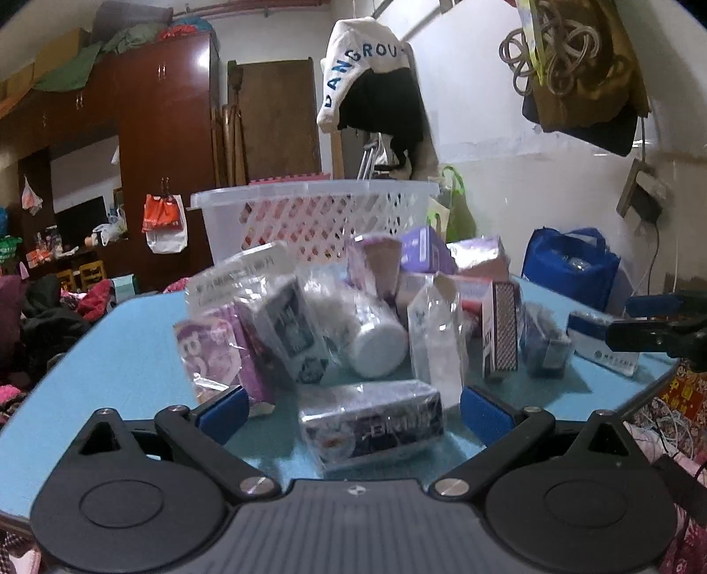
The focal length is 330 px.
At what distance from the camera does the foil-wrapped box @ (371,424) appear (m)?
0.137 metres
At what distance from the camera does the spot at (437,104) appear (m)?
1.152 metres
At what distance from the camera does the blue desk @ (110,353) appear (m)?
0.252 metres
